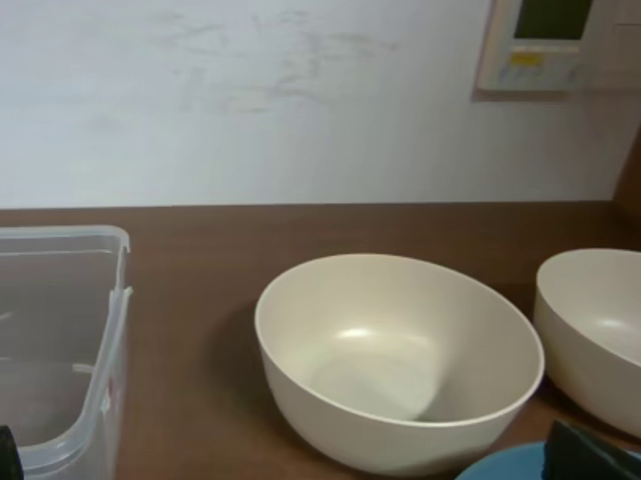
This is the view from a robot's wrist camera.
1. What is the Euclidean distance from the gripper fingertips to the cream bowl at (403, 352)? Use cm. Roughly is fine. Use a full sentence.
The Euclidean distance from the gripper fingertips to the cream bowl at (403, 352) is 31 centimetres.
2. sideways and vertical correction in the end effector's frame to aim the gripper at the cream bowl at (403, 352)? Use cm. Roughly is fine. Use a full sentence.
Aligning the claw with the cream bowl at (403, 352) in the end effector's frame takes 10 centimetres to the right and 15 centimetres down.
